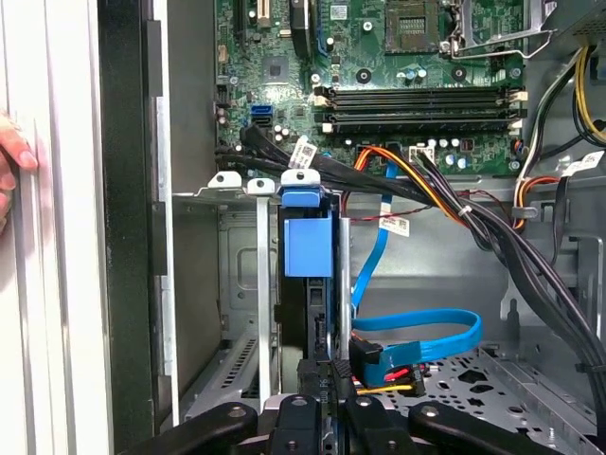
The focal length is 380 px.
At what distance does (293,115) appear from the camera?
306 millimetres

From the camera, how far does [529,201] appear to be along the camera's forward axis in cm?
27.5

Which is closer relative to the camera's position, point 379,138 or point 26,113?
point 379,138

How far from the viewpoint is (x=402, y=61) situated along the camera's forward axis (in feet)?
0.982

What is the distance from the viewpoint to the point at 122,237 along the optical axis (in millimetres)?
157

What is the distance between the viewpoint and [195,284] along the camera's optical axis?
0.255 m

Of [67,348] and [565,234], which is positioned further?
[67,348]

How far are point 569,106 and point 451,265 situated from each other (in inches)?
6.25

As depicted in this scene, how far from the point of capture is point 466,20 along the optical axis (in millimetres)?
289

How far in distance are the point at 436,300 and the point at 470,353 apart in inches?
2.07

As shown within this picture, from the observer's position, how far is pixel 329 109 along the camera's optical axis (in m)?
0.296

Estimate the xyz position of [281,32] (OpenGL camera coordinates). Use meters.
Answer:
(-0.015, 0.160, -0.301)

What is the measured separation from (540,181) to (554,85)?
79 millimetres

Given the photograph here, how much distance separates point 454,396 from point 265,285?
0.162 metres

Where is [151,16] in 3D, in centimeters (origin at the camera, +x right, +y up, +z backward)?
(-6.3, 9.1, -15.8)

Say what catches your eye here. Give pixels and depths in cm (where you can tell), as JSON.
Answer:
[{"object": "metal drive cage", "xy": [242, 283], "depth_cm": 32.8}, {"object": "disk", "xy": [307, 313], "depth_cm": 17.6}, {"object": "blue ribbon cable", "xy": [445, 348]}]

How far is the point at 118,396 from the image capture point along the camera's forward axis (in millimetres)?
161

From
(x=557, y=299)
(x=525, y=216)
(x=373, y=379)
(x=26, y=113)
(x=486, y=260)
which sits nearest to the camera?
(x=373, y=379)
